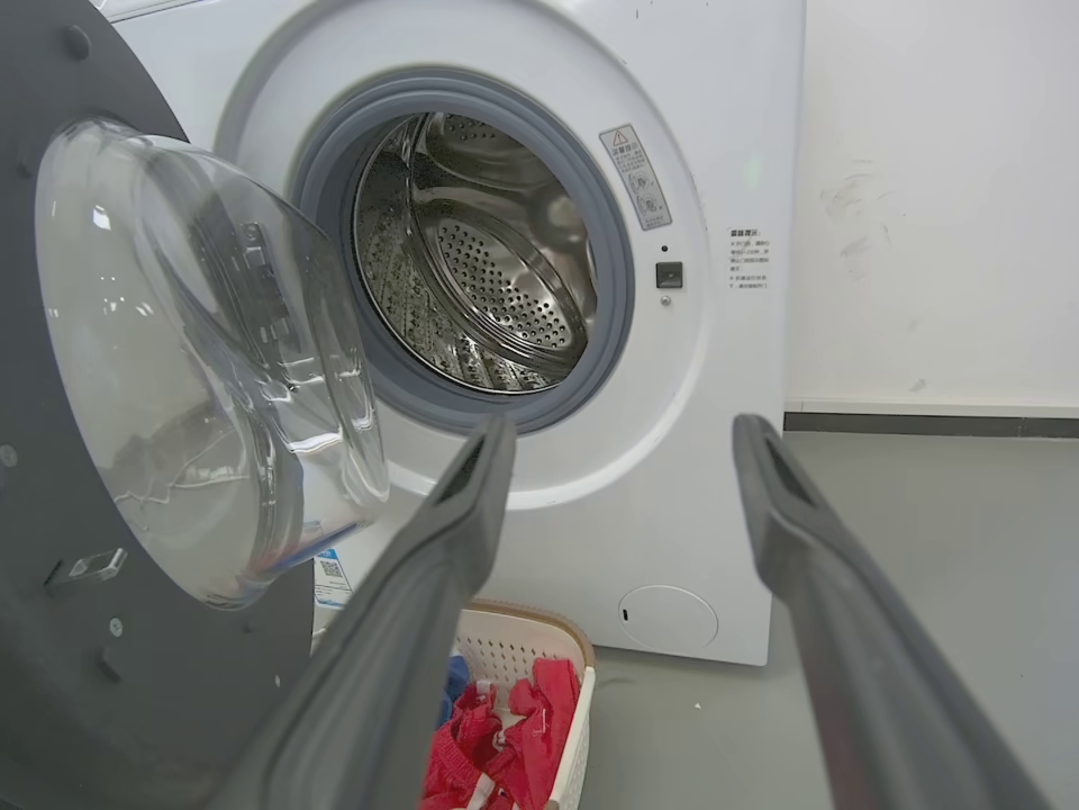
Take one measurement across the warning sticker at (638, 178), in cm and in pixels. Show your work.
Real size ≈ 8.1 cm
Endpoints: (615, 128), (660, 226)
Apparent size = √((660 − 615)² + (226 − 128)²) = 108 px
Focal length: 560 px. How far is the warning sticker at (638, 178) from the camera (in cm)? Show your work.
Depth = focal length × real size / apparent size = 560 × 8.1 / 108 = 42.0 cm
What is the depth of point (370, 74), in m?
0.448
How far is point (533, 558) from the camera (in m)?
0.627
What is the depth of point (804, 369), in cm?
107.1
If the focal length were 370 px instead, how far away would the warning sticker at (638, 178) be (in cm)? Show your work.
Depth = focal length × real size / apparent size = 370 × 8.1 / 108 = 27.8 cm
